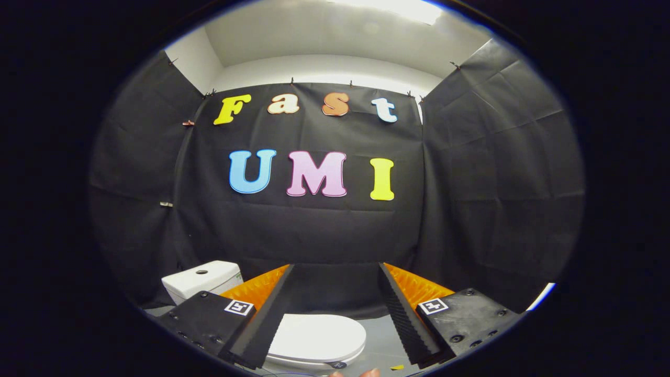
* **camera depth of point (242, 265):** 86.2 centimeters
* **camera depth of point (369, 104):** 115.0 centimeters
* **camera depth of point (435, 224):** 90.6 centimeters
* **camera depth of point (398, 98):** 120.6 centimeters
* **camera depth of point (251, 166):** 96.4 centimeters
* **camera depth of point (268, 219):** 91.8 centimeters
